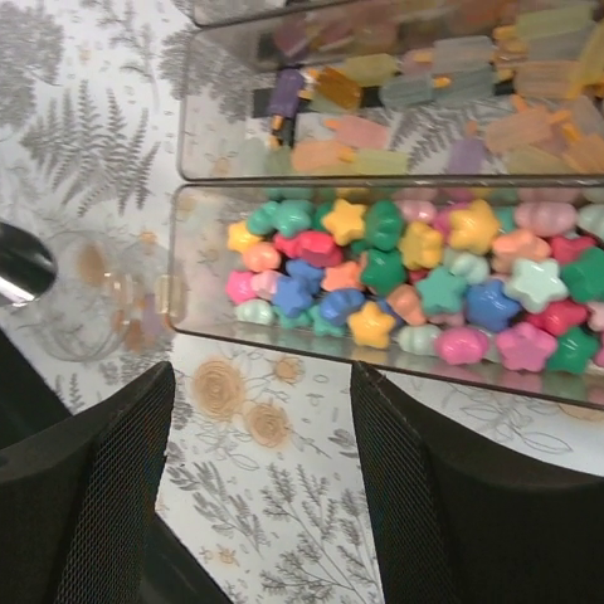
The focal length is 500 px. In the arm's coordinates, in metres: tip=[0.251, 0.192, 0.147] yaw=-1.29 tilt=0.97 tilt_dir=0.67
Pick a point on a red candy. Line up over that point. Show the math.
Red candy: at (560, 315)
Going straight down, the gripper lands at: (373, 346)
Error right in the picture ≈ 0.081 m
Error up in the picture ≈ 0.016 m
Picture right, in the arm's axes = (cos(yaw), sin(yaw)) = (cos(-1.29), sin(-1.29)) = (0.277, -0.961)
Picture up, in the arm's axes = (-sin(yaw), cos(yaw)) = (0.961, 0.277)
Move = error right · picture right + error up · picture up = 0.081 · (0.277, -0.961) + 0.016 · (0.961, 0.277) = (0.038, -0.073) m
New position = tip + move = (0.251, 0.192) + (0.038, -0.073) = (0.289, 0.119) m
Distance to move = √(0.038² + (-0.073)²) = 0.082 m
Lined up before moving (within 0.02 m)? 0.082 ≥ 0.02, so no
